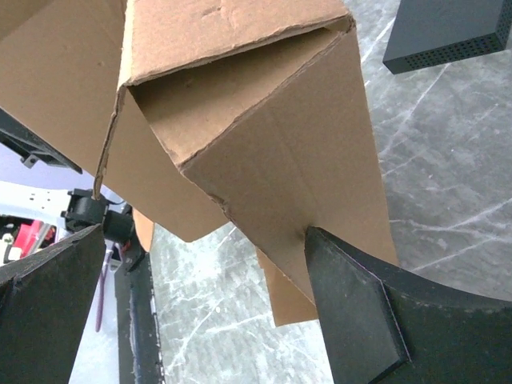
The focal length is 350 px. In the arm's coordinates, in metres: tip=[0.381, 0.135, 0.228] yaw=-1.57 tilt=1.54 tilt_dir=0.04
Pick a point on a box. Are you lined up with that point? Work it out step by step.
Box: at (218, 94)
Spot straight below the gripper: (425, 329)
Error right in the picture ≈ 0.052 m, ignoring height (the point only appears left of the landing spot because of the viewpoint)
Error up in the picture ≈ 0.012 m
Picture right, in the arm's axes = (cos(yaw), sin(yaw)) = (cos(-1.57), sin(-1.57)) = (0.001, -1.000)
Picture up, in the arm's axes = (-sin(yaw), cos(yaw)) = (1.000, 0.001)
Move = error right · picture right + error up · picture up = 0.052 · (0.001, -1.000) + 0.012 · (1.000, 0.001) = (0.012, -0.052) m
New position = tip + move = (0.381, 0.135) + (0.012, -0.052) = (0.393, 0.083) m
Length of the move = √(0.012² + (-0.052)²) = 0.053 m
Lined up (within 0.02 m)? 0.053 ≥ 0.02, so no
